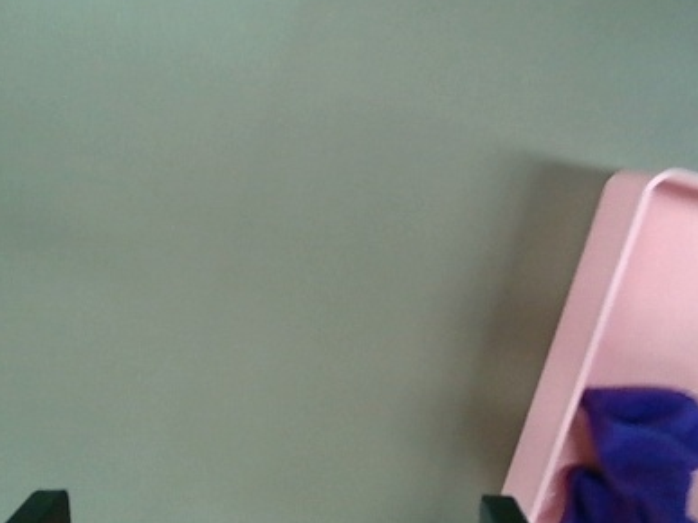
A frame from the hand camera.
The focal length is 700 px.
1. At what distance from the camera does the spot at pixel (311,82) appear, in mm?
Depth: 499 millimetres.
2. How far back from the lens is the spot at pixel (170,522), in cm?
I'd estimate 58.9 centimetres.
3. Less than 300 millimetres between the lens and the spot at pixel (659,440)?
no
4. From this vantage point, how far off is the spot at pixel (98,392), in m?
Roughly 0.565 metres from the viewpoint.
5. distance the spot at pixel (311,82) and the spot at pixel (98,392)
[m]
Roughly 0.302 metres.
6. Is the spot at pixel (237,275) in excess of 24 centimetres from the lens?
yes
